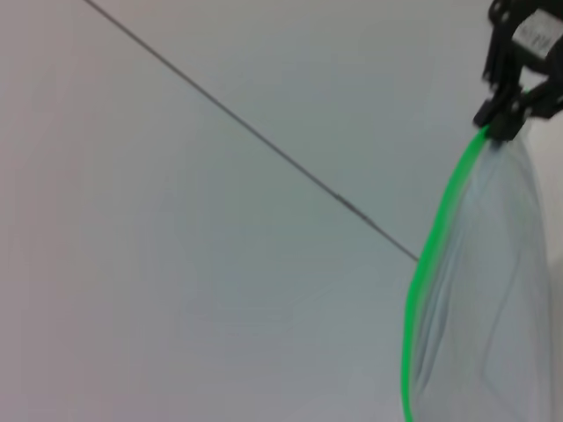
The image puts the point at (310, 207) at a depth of 0.442m.
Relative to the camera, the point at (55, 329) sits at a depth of 0.354m.
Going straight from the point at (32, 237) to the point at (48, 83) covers 0.107m.
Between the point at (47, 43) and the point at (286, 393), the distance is 0.307m.
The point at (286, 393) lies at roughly 0.412m from the camera.
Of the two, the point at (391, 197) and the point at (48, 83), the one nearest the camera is the point at (48, 83).
